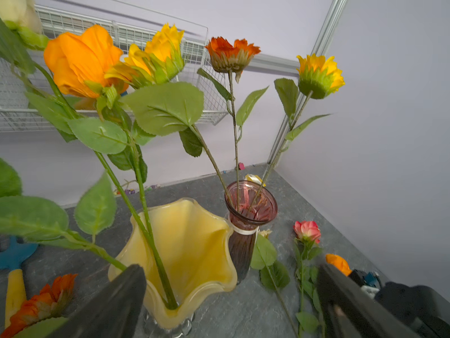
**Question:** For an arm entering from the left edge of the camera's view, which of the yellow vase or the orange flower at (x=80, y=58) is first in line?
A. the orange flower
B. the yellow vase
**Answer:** A

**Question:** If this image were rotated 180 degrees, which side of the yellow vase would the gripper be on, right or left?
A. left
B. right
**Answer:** A

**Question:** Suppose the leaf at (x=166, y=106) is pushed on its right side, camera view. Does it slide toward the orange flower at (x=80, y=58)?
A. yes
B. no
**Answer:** A

